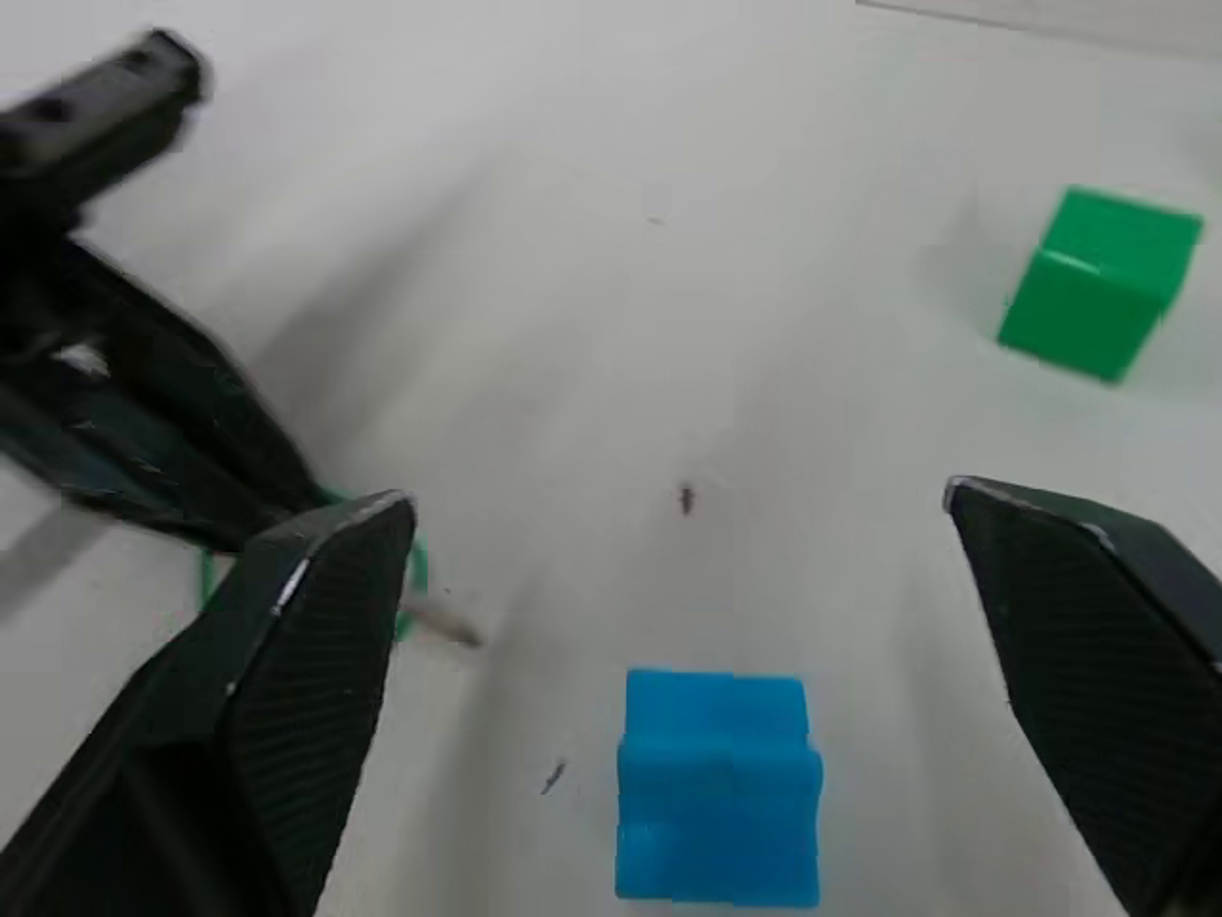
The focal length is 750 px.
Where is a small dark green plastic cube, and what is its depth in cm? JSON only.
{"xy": [1110, 266], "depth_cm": 15.7}
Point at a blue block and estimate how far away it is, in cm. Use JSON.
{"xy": [718, 763], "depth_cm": 10.1}
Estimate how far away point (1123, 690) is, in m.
0.067
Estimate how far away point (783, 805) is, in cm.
9.9
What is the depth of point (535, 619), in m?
0.146
